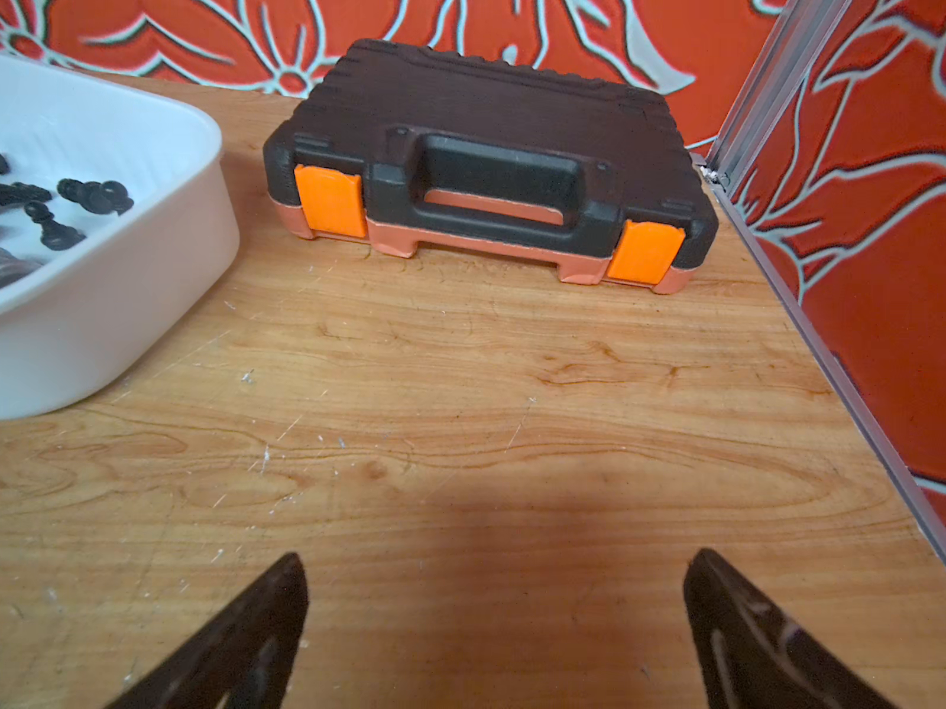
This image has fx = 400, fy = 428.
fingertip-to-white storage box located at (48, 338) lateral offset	left by 167 mm
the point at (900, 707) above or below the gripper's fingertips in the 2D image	below
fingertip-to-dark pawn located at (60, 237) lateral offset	left by 250 mm
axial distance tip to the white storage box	68 mm
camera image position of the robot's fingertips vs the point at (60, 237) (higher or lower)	lower
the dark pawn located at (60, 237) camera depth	225 mm
